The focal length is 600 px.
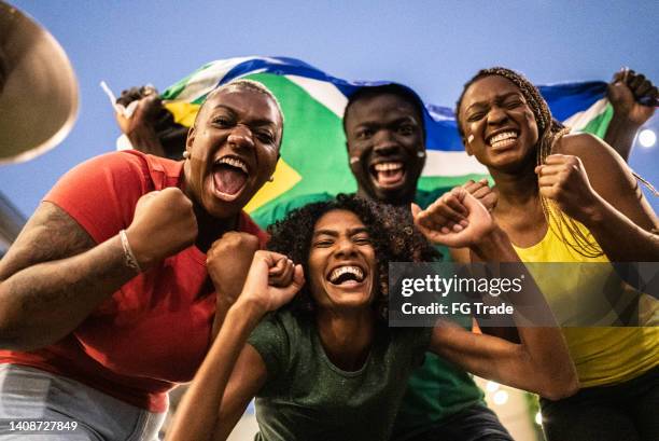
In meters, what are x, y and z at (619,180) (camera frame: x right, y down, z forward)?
(0.59, -0.08, 1.21)

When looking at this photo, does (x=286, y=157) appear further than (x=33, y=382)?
Yes

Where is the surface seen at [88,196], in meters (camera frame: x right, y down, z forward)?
(-0.41, -0.04, 1.01)

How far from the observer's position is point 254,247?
44.2 inches

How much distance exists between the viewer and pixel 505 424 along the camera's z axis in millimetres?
1670

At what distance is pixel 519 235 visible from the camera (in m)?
1.25

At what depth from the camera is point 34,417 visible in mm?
1006

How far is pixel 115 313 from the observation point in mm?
1059

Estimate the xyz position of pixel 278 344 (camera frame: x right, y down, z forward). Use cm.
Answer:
(-9, 22, 108)

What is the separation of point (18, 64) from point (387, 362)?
850 mm

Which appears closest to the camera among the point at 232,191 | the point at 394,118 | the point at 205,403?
the point at 205,403

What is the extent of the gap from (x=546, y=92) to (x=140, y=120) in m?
1.16

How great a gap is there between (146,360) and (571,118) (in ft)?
4.50

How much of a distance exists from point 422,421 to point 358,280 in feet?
1.21

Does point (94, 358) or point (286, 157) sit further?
point (286, 157)

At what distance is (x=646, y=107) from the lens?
5.06 ft

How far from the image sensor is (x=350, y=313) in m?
1.15

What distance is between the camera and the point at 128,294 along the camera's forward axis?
3.50ft

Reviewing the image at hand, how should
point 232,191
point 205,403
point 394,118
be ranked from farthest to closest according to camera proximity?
point 394,118
point 232,191
point 205,403

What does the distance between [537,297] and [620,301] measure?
0.22 m

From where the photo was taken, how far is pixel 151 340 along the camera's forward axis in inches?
41.3

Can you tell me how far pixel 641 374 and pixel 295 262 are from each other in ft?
2.37

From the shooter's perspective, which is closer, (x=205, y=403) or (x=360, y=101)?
(x=205, y=403)
